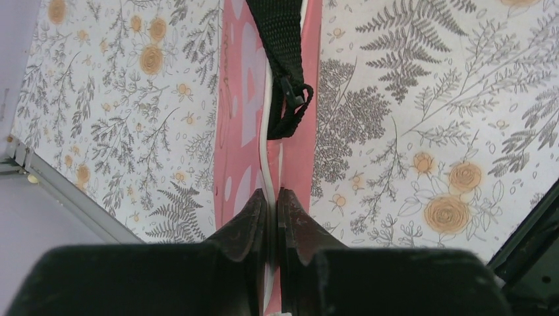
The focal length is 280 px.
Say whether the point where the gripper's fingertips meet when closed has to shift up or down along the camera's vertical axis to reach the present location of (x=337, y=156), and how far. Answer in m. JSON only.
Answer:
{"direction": "up", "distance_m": 0.024}

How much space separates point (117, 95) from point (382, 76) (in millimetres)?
363

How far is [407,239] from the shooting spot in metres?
0.294

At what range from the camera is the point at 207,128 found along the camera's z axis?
1.192 feet

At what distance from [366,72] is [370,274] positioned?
290mm

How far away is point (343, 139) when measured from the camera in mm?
306

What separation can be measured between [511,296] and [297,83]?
29.7 cm

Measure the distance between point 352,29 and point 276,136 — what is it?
0.218 meters

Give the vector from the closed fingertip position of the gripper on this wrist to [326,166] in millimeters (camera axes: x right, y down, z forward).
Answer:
(53, -12, 166)

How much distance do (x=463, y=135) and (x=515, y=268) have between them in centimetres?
13.3

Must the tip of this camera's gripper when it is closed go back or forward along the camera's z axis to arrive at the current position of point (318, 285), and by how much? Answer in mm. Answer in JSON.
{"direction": "back", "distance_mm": 118}

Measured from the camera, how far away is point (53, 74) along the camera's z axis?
17.80 inches

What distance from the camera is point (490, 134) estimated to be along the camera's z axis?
26.0 cm

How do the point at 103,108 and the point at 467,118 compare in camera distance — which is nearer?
the point at 467,118

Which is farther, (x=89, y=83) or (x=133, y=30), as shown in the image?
(x=89, y=83)

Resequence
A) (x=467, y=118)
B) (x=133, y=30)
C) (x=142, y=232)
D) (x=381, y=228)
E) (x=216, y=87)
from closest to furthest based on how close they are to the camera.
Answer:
(x=467, y=118)
(x=381, y=228)
(x=216, y=87)
(x=133, y=30)
(x=142, y=232)

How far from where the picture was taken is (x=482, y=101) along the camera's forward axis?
0.259m

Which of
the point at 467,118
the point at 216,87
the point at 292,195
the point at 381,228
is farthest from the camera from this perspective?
the point at 216,87

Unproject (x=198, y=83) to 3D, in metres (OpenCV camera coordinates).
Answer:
(-0.106, -0.100, 0.361)

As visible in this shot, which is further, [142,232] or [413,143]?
[142,232]

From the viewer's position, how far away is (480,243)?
27.1 centimetres

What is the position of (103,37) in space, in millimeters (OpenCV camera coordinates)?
(-259, -181, 409)

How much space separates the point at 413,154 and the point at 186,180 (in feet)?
0.920

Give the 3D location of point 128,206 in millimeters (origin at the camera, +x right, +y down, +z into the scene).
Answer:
(-229, 68, 424)

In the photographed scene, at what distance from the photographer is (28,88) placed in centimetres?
47.6

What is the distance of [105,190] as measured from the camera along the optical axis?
438mm

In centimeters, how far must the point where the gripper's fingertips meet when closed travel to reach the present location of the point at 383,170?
18.3
